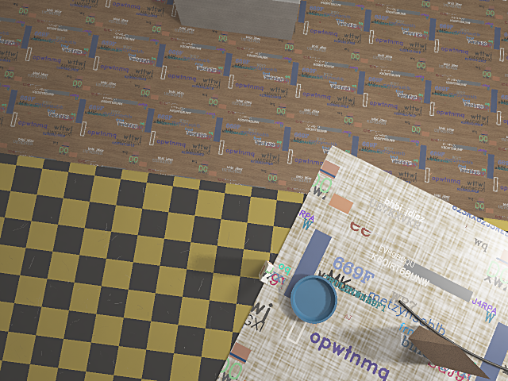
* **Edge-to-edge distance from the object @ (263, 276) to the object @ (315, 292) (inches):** 1.5
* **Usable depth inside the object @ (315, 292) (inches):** 0.3
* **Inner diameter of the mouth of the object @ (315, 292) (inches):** 2.2
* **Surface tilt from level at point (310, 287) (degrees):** 0
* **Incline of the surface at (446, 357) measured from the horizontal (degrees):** 75
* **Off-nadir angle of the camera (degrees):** 7
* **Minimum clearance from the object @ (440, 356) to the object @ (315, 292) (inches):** 4.1
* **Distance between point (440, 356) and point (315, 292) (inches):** 6.4
